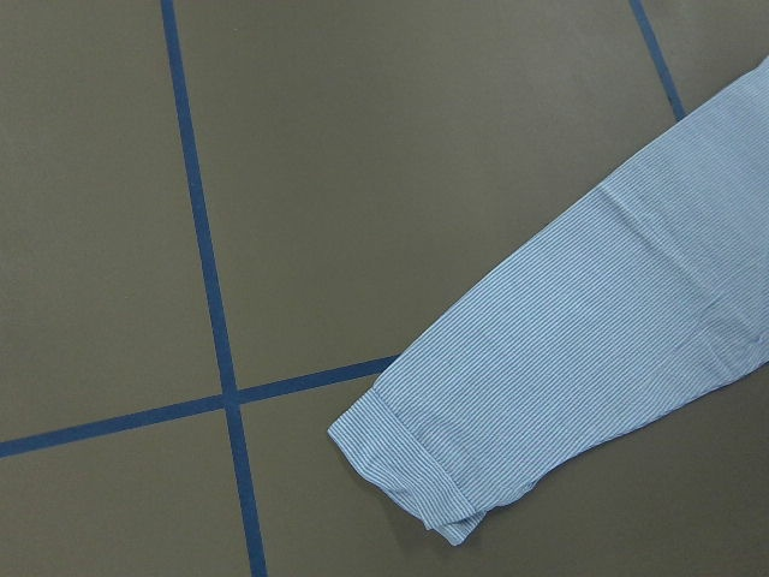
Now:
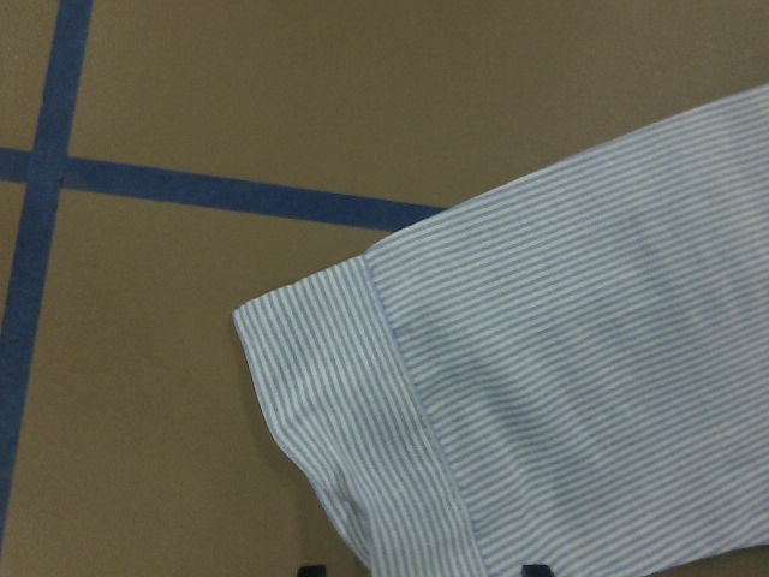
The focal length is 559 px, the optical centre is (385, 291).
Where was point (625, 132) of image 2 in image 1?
[463, 293]
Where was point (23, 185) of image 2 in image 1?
[223, 409]
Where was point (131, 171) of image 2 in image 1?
[265, 386]
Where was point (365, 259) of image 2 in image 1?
[374, 388]
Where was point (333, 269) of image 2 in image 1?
[362, 398]
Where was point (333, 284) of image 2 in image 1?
[364, 404]
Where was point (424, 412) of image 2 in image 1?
[420, 444]
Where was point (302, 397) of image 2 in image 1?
[368, 455]
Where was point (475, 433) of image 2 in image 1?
[443, 445]
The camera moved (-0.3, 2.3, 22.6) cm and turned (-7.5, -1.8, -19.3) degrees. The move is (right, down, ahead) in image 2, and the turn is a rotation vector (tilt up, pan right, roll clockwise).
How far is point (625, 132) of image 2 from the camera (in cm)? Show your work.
Same point in image 1: (463, 293)
Lens distortion: small
Without the rotation = (463, 293) rotated by (7.5, 1.8, 19.3) degrees = (488, 250)
Parallax in x = 488 - 625 = -137 px
Pixels from centre = 488 - 385 = 103 px
Depth = (focal length * move right - pixels from centre * move ahead) / parallax = (559 * (-0.3) - 103 * 22.6) / (-137) = (-167.7 - 2327.8) / (-137) = -2495.5 / (-137) = 18.2 cm
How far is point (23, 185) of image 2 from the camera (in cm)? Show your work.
Same point in image 1: (223, 409)
Lens distortion: small
Without the rotation = (223, 409) rotated by (7.5, 1.8, 19.3) degrees = (226, 279)
Parallax in x = 226 - 23 = 203 px
Pixels from centre = 226 - 385 = -159 px
Depth = (focal length * move right - pixels from centre * move ahead) / parallax = (559 * (-0.3) - (-159) * 22.6) / 203 = (-167.7 - (-3593.4)) / 203 = 3425.7 / 203 = 16.9 cm
